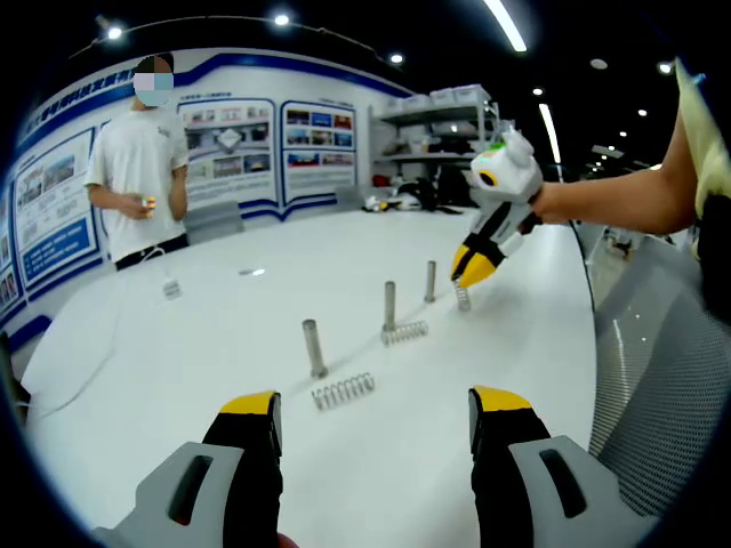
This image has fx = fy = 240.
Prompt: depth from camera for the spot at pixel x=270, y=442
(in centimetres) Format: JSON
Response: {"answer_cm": 6.7}

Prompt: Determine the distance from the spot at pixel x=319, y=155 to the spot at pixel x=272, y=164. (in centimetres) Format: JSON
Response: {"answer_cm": 54.5}

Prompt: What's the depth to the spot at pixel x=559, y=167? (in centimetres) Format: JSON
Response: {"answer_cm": 289.2}

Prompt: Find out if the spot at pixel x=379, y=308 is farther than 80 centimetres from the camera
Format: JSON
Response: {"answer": false}

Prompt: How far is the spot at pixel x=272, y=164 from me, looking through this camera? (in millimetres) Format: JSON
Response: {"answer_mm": 1995}

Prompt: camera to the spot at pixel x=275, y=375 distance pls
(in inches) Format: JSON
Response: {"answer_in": 8.3}

